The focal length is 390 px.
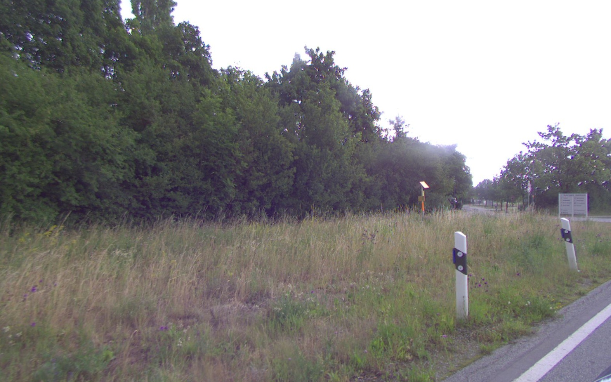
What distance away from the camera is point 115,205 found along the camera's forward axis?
11.9 metres

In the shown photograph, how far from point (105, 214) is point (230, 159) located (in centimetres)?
447

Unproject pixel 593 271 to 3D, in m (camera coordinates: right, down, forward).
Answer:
(5.40, 1.45, 7.41)

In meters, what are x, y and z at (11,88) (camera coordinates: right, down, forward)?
(-7.33, -2.46, 9.39)

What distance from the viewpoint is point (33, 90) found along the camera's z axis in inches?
382

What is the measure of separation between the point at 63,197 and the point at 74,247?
2452mm

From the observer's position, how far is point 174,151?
13018mm

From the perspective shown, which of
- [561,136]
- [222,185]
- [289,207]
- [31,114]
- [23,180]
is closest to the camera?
[23,180]

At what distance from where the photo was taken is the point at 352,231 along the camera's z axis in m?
10.5

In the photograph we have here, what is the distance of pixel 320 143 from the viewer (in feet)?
53.8

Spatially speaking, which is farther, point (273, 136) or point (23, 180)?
point (273, 136)

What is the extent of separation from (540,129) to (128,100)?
4563cm

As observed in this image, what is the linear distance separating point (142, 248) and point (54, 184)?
5.58m

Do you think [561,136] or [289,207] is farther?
[561,136]

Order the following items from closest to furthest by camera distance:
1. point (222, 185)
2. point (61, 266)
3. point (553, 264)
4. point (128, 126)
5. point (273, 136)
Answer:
1. point (61, 266)
2. point (553, 264)
3. point (128, 126)
4. point (222, 185)
5. point (273, 136)

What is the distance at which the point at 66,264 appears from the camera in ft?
22.1

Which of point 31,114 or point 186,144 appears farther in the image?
point 186,144

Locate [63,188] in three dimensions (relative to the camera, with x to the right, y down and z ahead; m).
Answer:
(-6.73, -0.08, 10.50)

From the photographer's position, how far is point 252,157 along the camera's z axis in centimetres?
1472

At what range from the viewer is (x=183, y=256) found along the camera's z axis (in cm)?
799

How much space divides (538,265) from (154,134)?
11.2 m

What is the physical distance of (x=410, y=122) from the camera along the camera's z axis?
2396 inches

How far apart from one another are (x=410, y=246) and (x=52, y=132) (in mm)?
9633
